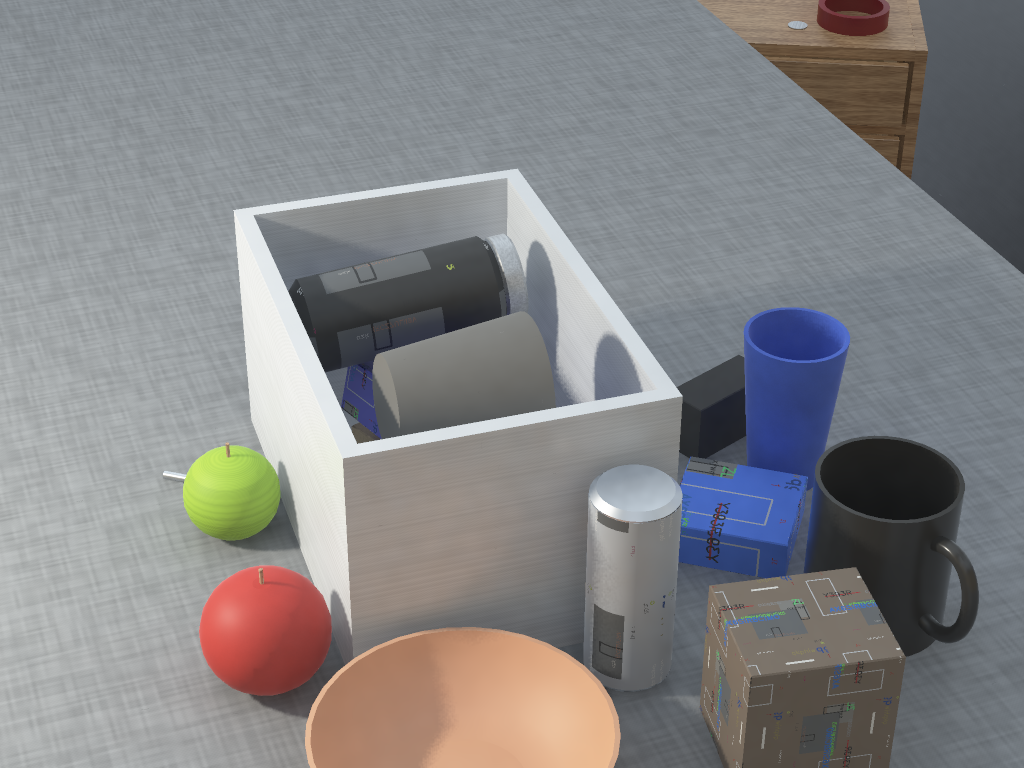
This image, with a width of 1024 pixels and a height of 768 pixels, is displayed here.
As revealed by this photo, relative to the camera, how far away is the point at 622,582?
1.090m

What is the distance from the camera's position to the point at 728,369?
4.440ft

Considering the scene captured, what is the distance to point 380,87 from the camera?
6.075 ft

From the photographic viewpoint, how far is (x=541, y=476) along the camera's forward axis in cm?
109.7

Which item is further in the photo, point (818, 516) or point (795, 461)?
point (795, 461)

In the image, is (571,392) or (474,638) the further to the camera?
(571,392)

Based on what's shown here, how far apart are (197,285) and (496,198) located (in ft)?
1.049

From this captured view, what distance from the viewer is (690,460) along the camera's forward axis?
1286 millimetres

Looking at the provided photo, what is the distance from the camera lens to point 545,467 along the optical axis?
1.094 m

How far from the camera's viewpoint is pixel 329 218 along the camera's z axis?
1.297 metres

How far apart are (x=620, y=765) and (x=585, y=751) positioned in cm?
3.2

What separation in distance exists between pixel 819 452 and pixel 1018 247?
1.915m

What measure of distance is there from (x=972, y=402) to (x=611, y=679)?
41.8cm

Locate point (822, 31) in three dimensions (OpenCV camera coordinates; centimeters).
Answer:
(40.1, -45.5, 247.9)

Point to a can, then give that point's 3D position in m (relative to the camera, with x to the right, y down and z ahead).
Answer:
(631,576), at (0.068, 0.109, 1.086)

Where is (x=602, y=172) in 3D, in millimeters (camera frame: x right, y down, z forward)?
(80, -188, 1704)

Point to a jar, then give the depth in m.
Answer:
(408, 298), 1.231 m

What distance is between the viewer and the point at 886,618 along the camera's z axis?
45.16 inches

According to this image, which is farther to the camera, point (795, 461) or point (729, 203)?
point (729, 203)
